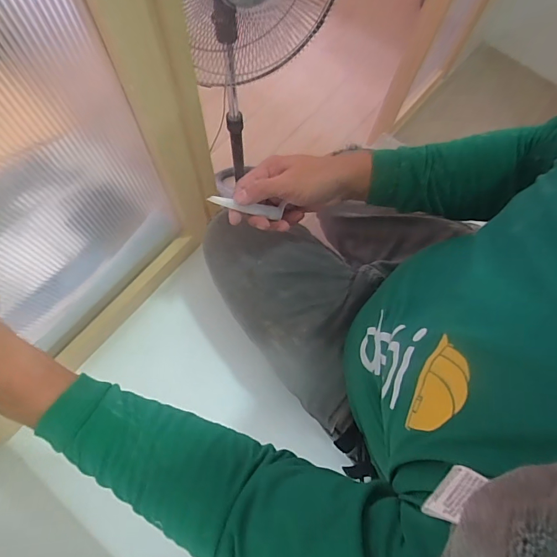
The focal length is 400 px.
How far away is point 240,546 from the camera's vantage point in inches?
11.81

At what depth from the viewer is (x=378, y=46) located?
1.963 m

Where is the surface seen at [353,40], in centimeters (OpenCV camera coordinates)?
(36.7, -116.5, 195.1)

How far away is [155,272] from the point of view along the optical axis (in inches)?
27.59

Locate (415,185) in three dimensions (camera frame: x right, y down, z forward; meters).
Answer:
(0.157, -0.107, 0.462)

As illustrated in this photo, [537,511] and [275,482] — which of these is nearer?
[537,511]

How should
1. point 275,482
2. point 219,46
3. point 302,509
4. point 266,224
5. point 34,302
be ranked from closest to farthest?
point 302,509, point 275,482, point 266,224, point 34,302, point 219,46

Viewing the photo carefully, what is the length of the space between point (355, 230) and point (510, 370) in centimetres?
47.8

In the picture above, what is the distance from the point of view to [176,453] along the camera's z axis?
332 mm

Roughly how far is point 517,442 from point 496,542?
7.4 cm

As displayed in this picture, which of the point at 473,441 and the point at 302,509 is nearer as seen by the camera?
the point at 473,441

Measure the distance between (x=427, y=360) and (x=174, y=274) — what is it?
0.547m

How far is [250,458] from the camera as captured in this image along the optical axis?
1.164 feet

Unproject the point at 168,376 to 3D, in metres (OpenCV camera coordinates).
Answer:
(-0.235, 0.210, 0.852)

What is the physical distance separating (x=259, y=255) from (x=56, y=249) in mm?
379

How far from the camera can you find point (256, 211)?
1.589 feet

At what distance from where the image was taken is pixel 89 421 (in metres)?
0.322

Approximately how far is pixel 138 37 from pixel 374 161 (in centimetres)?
27.1

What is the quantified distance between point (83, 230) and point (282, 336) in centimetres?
40.0

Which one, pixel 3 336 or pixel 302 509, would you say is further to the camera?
pixel 3 336

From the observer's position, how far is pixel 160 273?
709 mm

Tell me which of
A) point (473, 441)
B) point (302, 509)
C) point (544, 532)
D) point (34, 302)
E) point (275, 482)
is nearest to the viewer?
point (544, 532)

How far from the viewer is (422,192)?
46.4 centimetres
